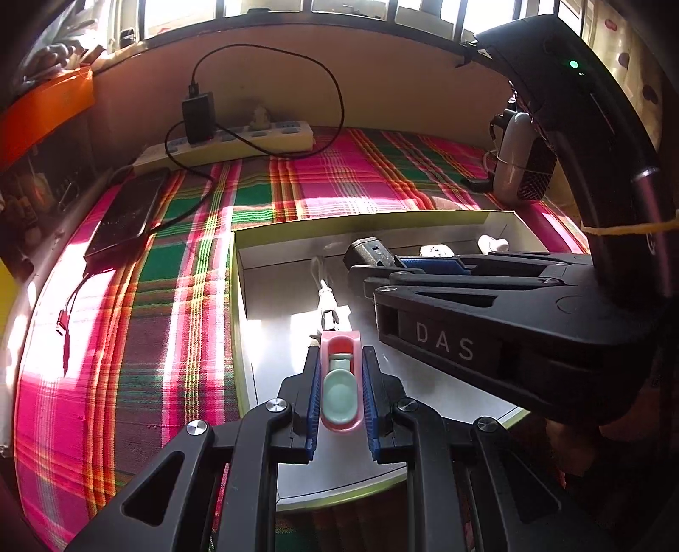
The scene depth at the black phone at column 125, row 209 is 19.4cm.
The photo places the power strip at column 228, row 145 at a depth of 27.4cm.
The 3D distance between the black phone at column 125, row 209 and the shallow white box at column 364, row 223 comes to 24.3cm.
